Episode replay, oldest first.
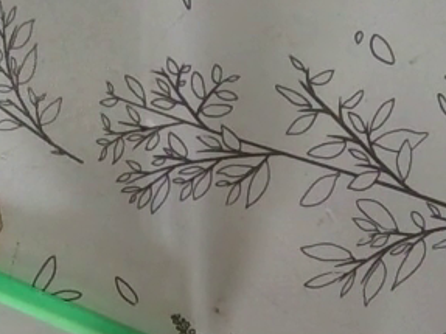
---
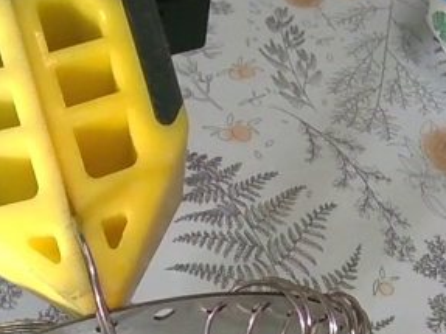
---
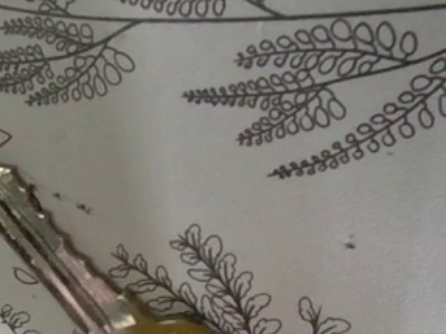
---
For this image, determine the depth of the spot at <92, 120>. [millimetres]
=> The spot at <92, 120> sits 77 millimeters from the camera.
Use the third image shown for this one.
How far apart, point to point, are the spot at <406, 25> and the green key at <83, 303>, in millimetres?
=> distance from the spot at <406, 25> to the green key at <83, 303> is roughly 56 millimeters
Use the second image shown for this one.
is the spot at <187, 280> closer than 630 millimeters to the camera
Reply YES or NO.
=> YES
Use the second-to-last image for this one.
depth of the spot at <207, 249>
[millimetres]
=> Measured from the camera, the spot at <207, 249> is 309 millimeters away.
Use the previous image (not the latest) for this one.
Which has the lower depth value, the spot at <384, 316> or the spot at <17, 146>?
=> Checking the spot at <384, 316> against the spot at <17, 146>, the one with less depth is the spot at <17, 146>.
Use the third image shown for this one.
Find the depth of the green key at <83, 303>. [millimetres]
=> The range from the camera to the green key at <83, 303> is 86 millimeters.
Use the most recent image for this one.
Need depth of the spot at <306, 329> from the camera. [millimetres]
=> Along the camera's viewing axis, the spot at <306, 329> is 80 millimeters out.
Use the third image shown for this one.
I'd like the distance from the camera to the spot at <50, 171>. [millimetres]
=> The picture puts the spot at <50, 171> at a depth of 81 millimeters.
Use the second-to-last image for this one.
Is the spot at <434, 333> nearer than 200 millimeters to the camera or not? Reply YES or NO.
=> NO
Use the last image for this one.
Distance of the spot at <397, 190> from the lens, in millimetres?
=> The spot at <397, 190> sits 71 millimeters from the camera.
